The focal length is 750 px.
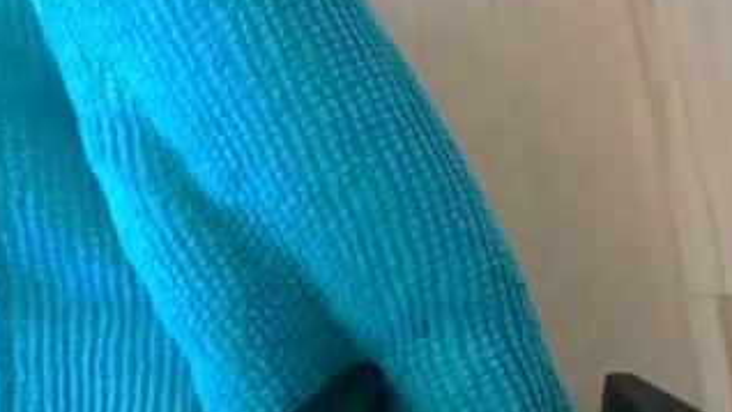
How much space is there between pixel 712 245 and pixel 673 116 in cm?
2.9

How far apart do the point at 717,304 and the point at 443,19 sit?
0.080m

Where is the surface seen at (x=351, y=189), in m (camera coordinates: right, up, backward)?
(-0.002, 0.002, -0.108)

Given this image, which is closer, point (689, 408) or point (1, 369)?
point (689, 408)

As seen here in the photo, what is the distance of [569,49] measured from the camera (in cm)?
15.6

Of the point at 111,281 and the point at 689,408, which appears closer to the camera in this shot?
the point at 689,408

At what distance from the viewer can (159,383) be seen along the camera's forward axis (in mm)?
123

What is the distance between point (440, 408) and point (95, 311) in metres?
0.065

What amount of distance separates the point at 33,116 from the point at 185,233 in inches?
1.94

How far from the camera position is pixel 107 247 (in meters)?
0.135

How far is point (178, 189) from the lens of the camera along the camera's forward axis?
0.119 metres

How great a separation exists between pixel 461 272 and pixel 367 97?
0.030 m

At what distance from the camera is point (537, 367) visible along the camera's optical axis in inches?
3.94

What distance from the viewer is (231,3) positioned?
11.6 centimetres

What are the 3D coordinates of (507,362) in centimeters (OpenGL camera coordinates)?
(1.9, -2.1, -9.9)

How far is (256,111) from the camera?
114 millimetres

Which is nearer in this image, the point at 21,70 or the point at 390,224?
the point at 390,224

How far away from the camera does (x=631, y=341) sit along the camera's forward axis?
4.97 inches

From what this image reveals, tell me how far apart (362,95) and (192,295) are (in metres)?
0.039

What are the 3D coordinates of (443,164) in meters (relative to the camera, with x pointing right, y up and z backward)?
(0.012, 0.006, -0.110)

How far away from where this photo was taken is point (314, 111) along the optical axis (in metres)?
0.112
